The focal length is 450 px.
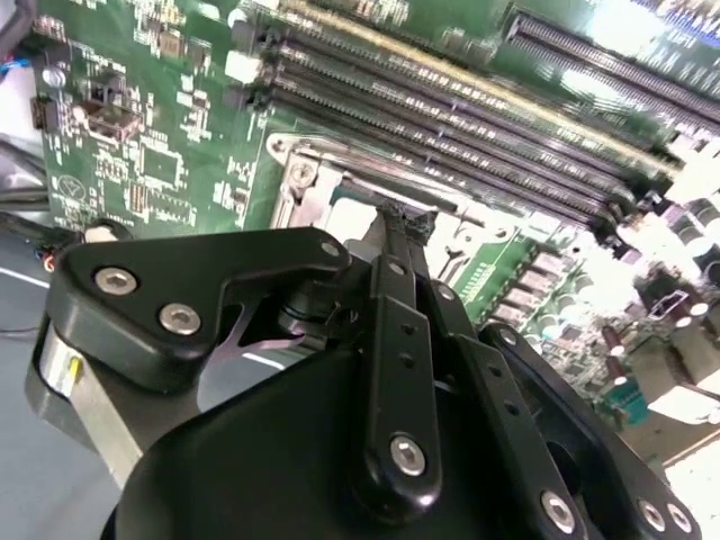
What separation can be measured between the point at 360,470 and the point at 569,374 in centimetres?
19.8

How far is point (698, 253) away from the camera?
6.50 inches

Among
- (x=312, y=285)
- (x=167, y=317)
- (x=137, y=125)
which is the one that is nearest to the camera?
(x=167, y=317)

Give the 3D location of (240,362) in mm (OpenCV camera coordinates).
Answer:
(-62, 50, 235)

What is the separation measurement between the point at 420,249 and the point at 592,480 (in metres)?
0.082

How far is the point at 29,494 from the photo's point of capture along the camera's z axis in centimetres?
16.6

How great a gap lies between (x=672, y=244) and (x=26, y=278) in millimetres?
300

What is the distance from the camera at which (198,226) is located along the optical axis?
201 millimetres

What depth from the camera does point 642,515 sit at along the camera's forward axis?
0.246 ft

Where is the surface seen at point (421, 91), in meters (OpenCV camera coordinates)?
(0.021, -0.059, 0.148)

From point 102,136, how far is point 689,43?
19.7cm

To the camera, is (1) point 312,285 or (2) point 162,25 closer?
(1) point 312,285

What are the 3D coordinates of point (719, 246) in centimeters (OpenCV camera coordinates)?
(14.0, -0.8, 17.0)

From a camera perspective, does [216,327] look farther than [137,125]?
No

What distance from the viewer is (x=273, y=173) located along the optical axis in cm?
17.9

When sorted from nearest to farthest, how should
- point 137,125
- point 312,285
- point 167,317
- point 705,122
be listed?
point 167,317 < point 312,285 < point 705,122 < point 137,125

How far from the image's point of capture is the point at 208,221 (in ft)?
0.652

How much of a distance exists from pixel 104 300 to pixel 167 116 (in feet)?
0.411

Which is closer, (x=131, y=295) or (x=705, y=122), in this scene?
(x=131, y=295)

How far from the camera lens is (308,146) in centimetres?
16.7

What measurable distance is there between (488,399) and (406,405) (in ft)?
0.065

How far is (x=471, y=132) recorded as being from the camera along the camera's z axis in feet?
0.509

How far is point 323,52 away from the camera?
144 mm
